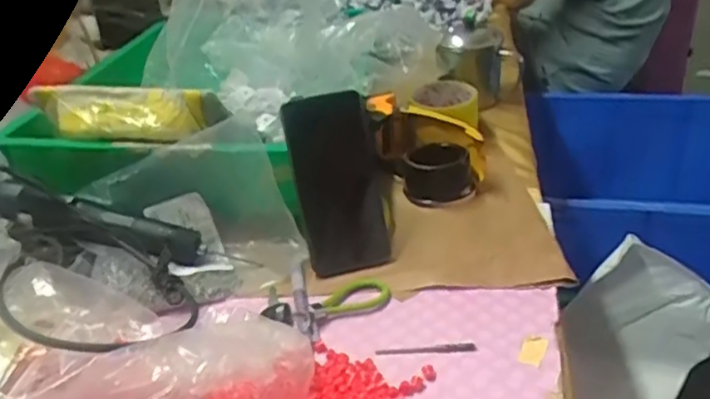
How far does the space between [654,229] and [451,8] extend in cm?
109.5

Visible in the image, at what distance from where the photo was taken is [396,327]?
1.858 ft

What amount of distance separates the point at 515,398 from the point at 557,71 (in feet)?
6.755

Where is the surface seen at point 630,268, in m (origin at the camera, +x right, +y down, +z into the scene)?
(0.390, 0.098, 0.931)

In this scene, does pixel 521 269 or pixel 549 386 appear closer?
pixel 549 386

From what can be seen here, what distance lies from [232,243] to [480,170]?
0.309m

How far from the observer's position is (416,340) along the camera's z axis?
1.797 feet

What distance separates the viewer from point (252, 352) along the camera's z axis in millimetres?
483

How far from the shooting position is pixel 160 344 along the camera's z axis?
440 millimetres

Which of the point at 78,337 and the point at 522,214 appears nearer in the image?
the point at 78,337

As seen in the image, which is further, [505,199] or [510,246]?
[505,199]

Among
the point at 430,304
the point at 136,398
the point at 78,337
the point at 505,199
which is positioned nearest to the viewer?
the point at 136,398

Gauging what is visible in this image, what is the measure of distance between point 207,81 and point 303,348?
525 millimetres

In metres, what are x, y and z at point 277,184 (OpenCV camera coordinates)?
(-0.078, -0.015, 0.661)

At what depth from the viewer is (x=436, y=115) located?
842mm

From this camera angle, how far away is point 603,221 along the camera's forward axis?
3.476 feet

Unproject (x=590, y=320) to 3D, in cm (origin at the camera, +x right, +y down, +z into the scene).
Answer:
(32.5, 16.7, 90.7)

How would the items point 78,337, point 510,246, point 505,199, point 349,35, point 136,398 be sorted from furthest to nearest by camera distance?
1. point 349,35
2. point 505,199
3. point 510,246
4. point 78,337
5. point 136,398

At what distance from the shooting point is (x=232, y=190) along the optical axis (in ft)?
2.242

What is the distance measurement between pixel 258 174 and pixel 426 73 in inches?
19.12

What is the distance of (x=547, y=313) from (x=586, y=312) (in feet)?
1.253

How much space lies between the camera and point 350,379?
1.658ft

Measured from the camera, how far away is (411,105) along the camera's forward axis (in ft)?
2.986
